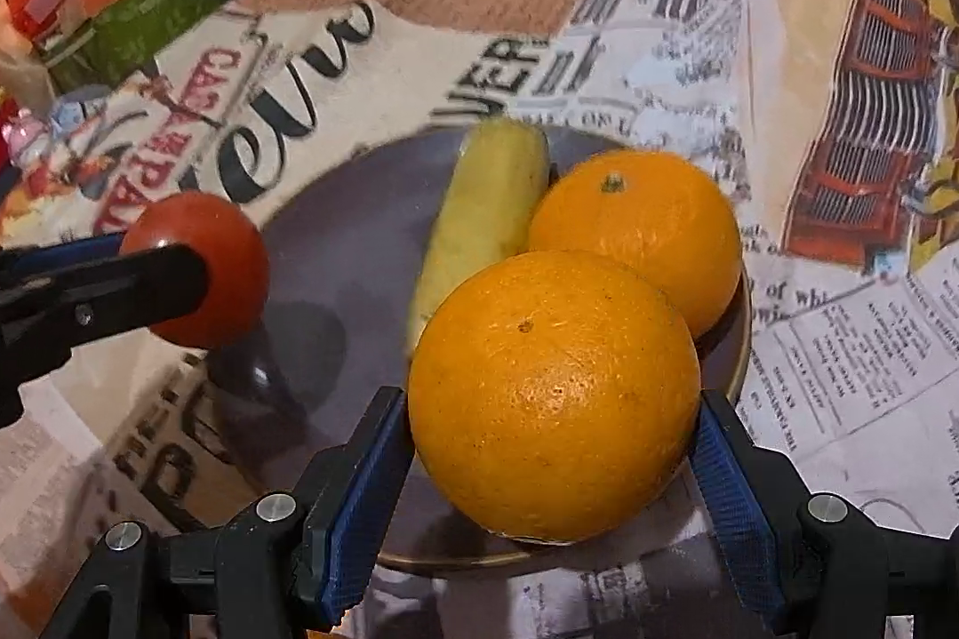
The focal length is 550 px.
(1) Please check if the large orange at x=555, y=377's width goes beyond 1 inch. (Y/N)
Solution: Y
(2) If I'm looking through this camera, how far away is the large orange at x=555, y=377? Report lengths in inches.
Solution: approx. 3.7 inches
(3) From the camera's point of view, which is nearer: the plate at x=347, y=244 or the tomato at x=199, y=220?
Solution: the tomato
